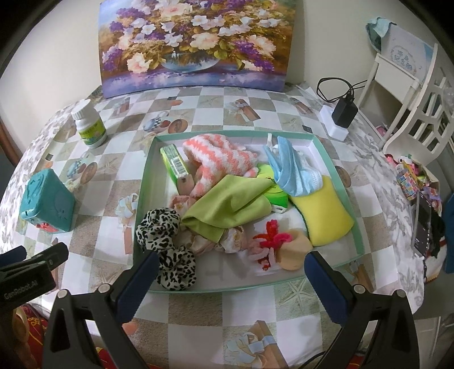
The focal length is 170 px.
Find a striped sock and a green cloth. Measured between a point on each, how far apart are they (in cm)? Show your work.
Striped sock: at (221, 158), depth ≈ 20.2 cm
Green cloth: at (227, 207), depth ≈ 18.5 cm
Offset across the image ≈ 5.7 cm
Depth offset = 20.2 - 18.5 = 1.7 cm
Distance = √(offset across the image² + depth offset²) = √(5.7² + 1.7²) = 5.9 cm
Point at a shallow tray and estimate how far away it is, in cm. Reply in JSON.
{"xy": [323, 153], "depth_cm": 27.0}
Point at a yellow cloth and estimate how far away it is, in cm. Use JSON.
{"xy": [326, 215], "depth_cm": 20.2}
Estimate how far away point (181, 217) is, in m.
0.193
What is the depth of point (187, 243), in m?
0.184
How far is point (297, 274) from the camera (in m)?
0.192
